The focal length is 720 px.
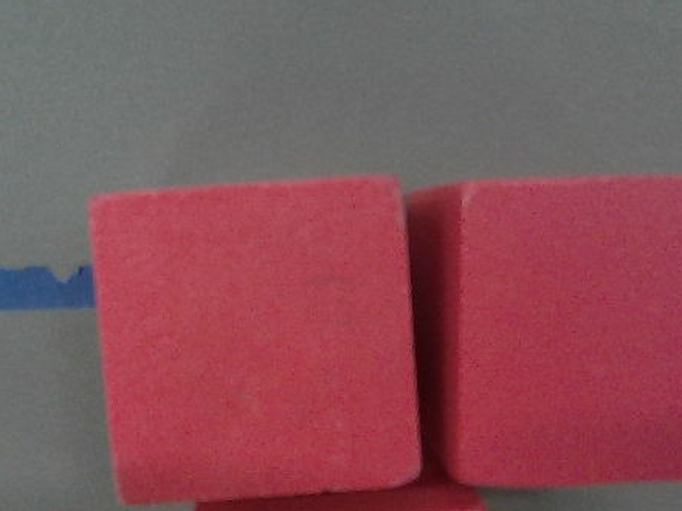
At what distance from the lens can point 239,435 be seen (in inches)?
4.46

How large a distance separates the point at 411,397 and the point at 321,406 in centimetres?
1.5

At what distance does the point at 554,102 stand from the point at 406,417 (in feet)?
0.286

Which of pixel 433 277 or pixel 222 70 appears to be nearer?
pixel 433 277

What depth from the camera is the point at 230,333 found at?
0.113m

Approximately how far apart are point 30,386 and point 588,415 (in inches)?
4.67

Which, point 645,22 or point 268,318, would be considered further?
point 645,22

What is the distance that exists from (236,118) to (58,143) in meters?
0.040

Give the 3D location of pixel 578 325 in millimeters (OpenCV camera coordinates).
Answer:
(38, 11, 117)

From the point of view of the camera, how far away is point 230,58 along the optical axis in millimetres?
161

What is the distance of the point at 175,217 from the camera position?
0.112m

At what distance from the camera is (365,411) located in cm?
11.5

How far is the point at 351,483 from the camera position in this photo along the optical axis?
0.115m

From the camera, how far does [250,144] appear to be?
162 millimetres

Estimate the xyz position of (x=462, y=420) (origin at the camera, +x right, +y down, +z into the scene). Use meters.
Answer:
(0.020, 0.027, 0.116)

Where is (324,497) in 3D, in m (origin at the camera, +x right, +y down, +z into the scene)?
(-0.003, 0.042, 0.124)

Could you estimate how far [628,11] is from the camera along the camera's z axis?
168mm

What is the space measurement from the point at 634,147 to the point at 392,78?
0.187 ft

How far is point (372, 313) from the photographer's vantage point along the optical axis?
0.377 feet

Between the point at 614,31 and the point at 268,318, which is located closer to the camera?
the point at 268,318
